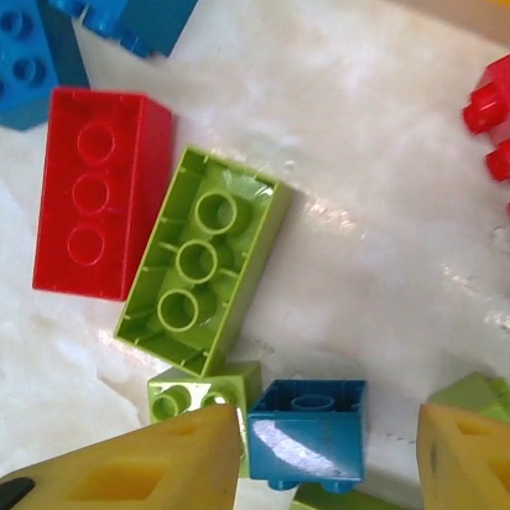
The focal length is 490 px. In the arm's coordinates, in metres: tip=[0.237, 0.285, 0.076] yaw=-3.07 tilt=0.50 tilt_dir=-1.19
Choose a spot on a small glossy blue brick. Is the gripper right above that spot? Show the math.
Small glossy blue brick: at (307, 431)
Where the gripper would land: (360, 355)
Error right in the picture ≈ -0.012 m
Error up in the picture ≈ -0.014 m
Picture right, in the arm's axes = (cos(yaw), sin(yaw)) = (cos(-3.07), sin(-3.07)) = (-0.997, -0.072)
Picture up, in the arm's axes = (-sin(yaw), cos(yaw)) = (0.072, -0.997)
Move = error right × picture right + error up × picture up = -0.012 × (-0.997, -0.072) + (-0.014) × (0.072, -0.997) = (0.011, 0.015) m
Goal = tip + move = (0.237, 0.285) + (0.011, 0.015) = (0.248, 0.300) m
Length of the move = √(0.011² + 0.015²) = 0.019 m
Lined up (within 0.02 m)? 0.019 < 0.02, so yes
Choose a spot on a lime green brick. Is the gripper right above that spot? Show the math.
Lime green brick: at (199, 258)
Where the gripper would land: (360, 355)
Error right in the picture ≈ -0.050 m
Error up in the picture ≈ 0.033 m
Picture right, in the arm's axes = (cos(yaw), sin(yaw)) = (cos(-3.07), sin(-3.07)) = (-0.997, -0.072)
Picture up, in the arm's axes = (-sin(yaw), cos(yaw)) = (0.072, -0.997)
Move = error right × picture right + error up × picture up = -0.050 × (-0.997, -0.072) + 0.033 × (0.072, -0.997) = (0.052, -0.029) m
Goal = tip + move = (0.237, 0.285) + (0.052, -0.029) = (0.289, 0.256) m
Length of the move = √(0.052² + (-0.029)²) = 0.060 m
Lined up (within 0.02 m)? 0.060 ≥ 0.02, so no
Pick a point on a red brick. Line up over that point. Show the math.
Red brick: at (97, 190)
Where the gripper would land: (360, 355)
Error right in the picture ≈ -0.081 m
Error up in the picture ≈ 0.054 m
Picture right, in the arm's axes = (cos(yaw), sin(yaw)) = (cos(-3.07), sin(-3.07)) = (-0.997, -0.072)
Picture up, in the arm's axes = (-sin(yaw), cos(yaw)) = (0.072, -0.997)
Move = error right × picture right + error up × picture up = -0.081 × (-0.997, -0.072) + 0.054 × (0.072, -0.997) = (0.085, -0.048) m
Goal = tip + move = (0.237, 0.285) + (0.085, -0.048) = (0.322, 0.237) m
Length of the move = √(0.085² + (-0.048)²) = 0.098 m
Lined up before the move (within 0.02 m)? 0.098 ≥ 0.02, so no
